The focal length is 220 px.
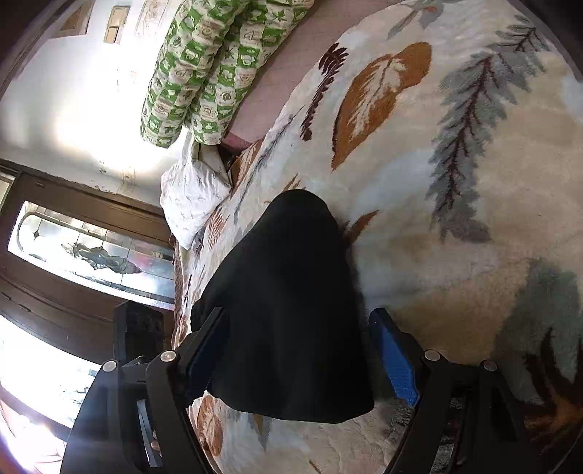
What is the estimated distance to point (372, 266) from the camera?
0.131 metres

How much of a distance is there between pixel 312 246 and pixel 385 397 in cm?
10.3

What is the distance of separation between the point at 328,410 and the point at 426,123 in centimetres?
18.5

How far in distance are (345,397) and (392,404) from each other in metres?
0.026

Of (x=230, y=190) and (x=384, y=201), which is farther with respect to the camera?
(x=230, y=190)

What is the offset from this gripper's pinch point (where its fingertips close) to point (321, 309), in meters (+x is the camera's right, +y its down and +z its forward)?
(0.012, -0.004, -0.005)

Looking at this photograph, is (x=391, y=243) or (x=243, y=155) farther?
(x=243, y=155)

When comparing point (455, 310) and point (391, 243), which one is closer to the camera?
point (455, 310)

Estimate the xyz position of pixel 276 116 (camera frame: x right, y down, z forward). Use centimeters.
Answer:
(-4.6, -29.7, 43.1)

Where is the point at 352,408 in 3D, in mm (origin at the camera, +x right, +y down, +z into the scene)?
(30, 85, 96)

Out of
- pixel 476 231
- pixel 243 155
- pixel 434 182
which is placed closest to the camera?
pixel 476 231

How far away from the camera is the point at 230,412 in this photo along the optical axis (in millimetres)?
227

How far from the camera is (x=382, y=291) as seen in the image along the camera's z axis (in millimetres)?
120

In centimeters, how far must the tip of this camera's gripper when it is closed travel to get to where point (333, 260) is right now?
4.0

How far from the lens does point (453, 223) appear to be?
9.2 centimetres

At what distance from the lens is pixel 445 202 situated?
9.8 cm

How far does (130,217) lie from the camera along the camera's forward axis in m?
1.071

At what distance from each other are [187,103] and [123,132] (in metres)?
0.805

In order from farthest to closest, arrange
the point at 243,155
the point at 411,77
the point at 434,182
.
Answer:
the point at 243,155
the point at 411,77
the point at 434,182

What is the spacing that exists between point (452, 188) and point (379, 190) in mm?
54

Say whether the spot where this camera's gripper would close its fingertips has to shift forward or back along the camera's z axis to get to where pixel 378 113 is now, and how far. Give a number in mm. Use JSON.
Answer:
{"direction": "forward", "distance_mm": 27}

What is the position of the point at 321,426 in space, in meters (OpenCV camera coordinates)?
(0.017, 0.119, 0.118)

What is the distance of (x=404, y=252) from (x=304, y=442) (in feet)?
0.498

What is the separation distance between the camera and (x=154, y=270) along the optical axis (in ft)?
3.632

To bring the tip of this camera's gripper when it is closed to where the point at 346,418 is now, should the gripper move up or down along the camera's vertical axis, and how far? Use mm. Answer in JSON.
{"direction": "down", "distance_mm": 56}

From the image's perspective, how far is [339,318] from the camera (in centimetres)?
12.2

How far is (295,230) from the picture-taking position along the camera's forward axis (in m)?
0.151
